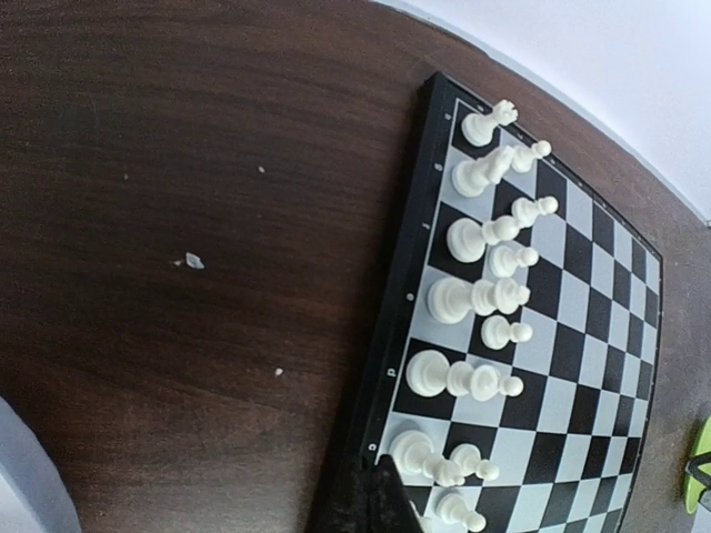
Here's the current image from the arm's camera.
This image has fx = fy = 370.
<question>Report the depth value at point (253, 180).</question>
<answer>5.8 inches</answer>
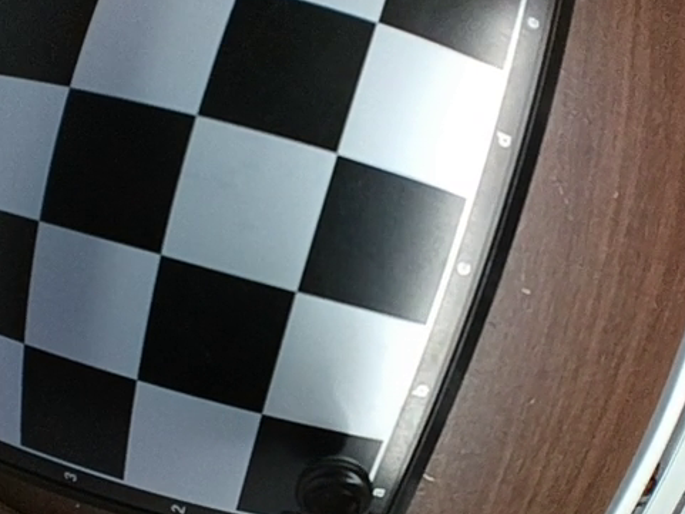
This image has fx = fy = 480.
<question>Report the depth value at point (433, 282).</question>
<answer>4.3 inches</answer>
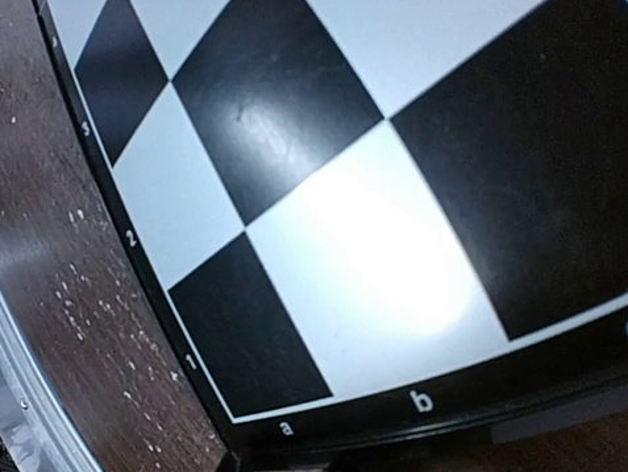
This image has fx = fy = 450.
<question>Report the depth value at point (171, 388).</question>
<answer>5.4 inches</answer>
